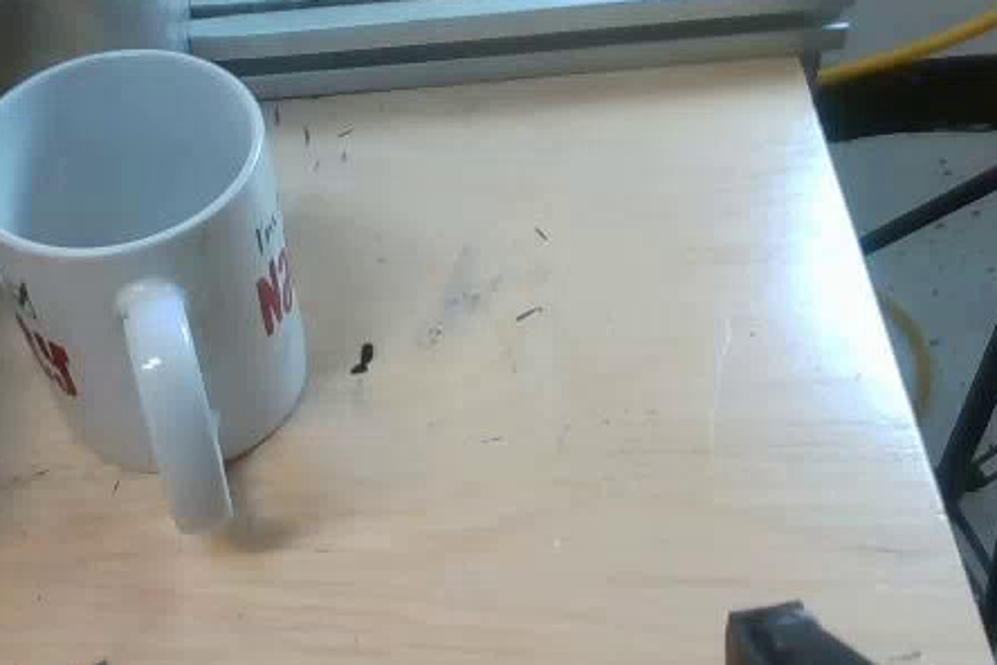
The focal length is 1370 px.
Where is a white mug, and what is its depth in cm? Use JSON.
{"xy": [117, 174], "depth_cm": 41.3}
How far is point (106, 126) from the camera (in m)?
0.402
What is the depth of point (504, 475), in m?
0.411
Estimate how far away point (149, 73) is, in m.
0.392
